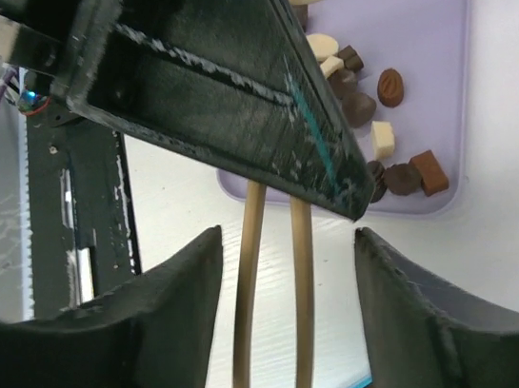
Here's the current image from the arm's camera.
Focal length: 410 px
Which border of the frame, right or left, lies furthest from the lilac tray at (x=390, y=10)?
left
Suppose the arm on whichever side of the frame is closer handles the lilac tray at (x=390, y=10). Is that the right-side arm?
yes
